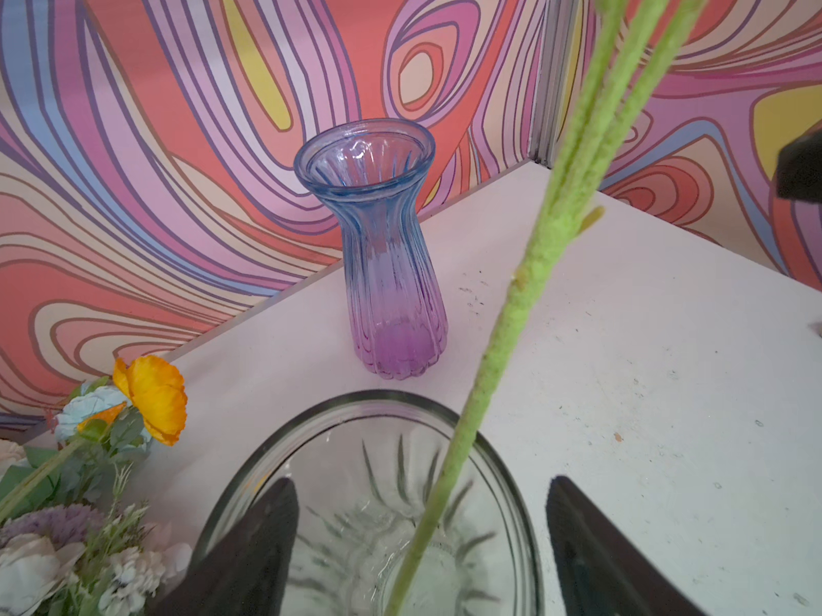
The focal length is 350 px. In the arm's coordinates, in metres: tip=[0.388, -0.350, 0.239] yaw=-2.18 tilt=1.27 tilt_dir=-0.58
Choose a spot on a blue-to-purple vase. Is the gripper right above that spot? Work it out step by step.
Blue-to-purple vase: at (389, 277)
Spot straight below the gripper: (445, 615)
Gap right in the picture ≈ -0.031 m
Gap up in the picture ≈ 0.189 m
Picture right, in the arm's axes = (cos(yaw), sin(yaw)) = (cos(-2.18), sin(-2.18)) = (-0.572, -0.820)
Picture up, in the arm's axes = (-sin(yaw), cos(yaw)) = (0.820, -0.572)
Move = gap right × picture right + gap up × picture up = -0.031 × (-0.572, -0.820) + 0.189 × (0.820, -0.572) = (0.173, -0.083) m
New position = tip + move = (0.388, -0.350) + (0.173, -0.083) = (0.561, -0.433) m
Distance to move = √(0.173² + (-0.083)²) = 0.192 m
Lined up (within 0.02 m)? 0.192 ≥ 0.02, so no
